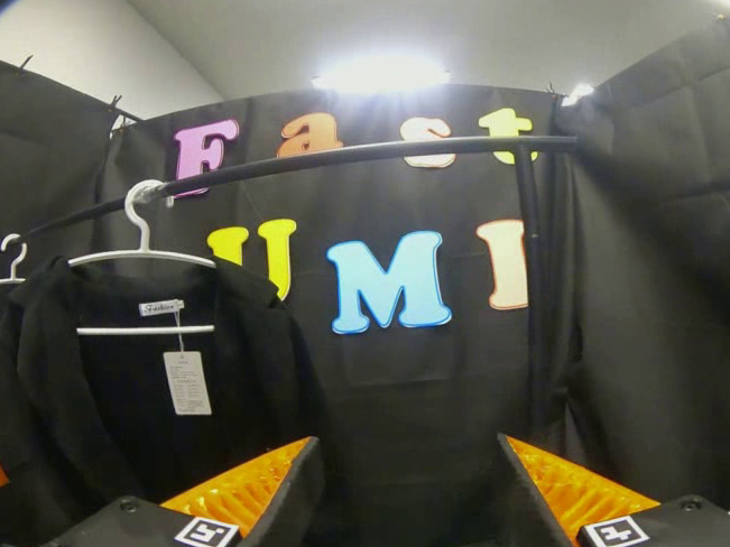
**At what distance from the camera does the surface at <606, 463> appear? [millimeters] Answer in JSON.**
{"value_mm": 688}

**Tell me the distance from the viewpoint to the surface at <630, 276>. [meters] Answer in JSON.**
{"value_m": 0.734}

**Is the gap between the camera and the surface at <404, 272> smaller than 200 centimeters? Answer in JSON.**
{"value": true}

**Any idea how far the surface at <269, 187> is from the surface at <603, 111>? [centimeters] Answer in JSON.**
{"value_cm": 113.5}

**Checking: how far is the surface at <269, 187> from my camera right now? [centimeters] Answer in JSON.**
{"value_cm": 112.5}

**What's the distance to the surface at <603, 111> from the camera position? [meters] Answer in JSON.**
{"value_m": 0.865}

